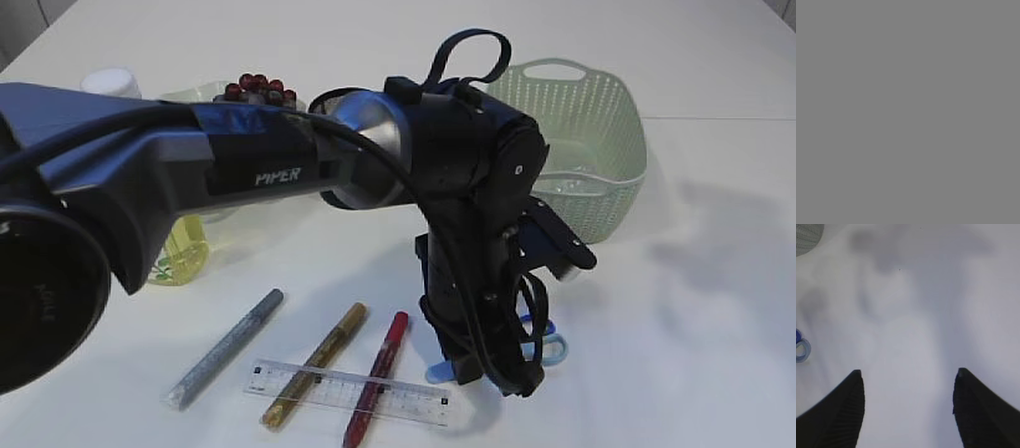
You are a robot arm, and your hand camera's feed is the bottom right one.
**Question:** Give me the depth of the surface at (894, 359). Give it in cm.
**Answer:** around 32.4 centimetres

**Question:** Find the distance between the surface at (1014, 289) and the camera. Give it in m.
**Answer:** around 0.291 metres

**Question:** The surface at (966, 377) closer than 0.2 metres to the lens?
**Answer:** yes

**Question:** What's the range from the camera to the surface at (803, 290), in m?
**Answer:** around 0.318 metres

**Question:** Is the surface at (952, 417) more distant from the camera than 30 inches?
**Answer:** no

